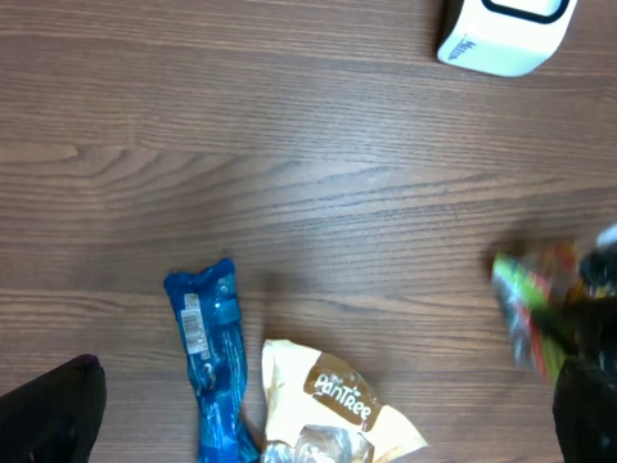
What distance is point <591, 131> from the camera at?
39.2 cm
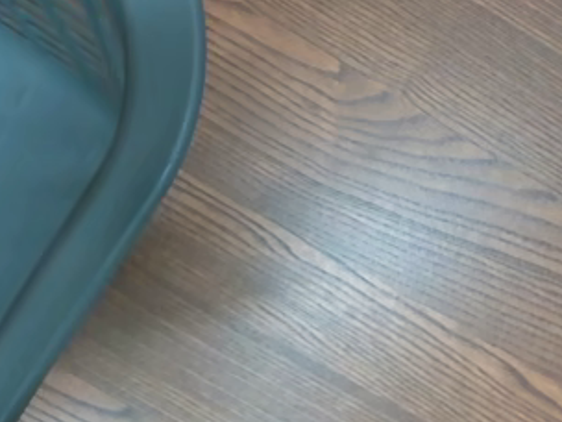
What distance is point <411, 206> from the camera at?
43.5 cm
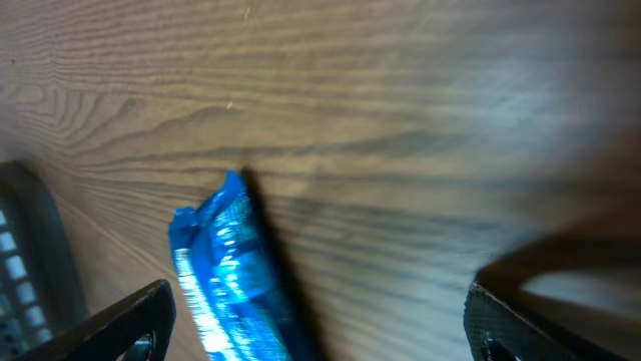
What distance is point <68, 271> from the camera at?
42.4 cm
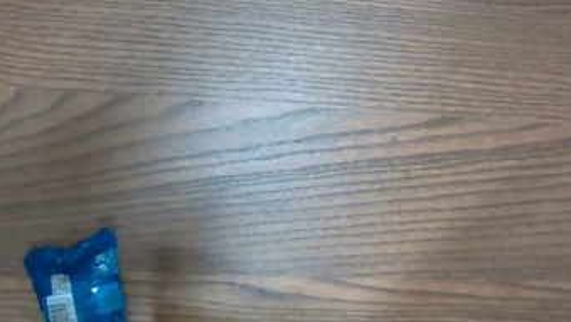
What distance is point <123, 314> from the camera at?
34.4 cm
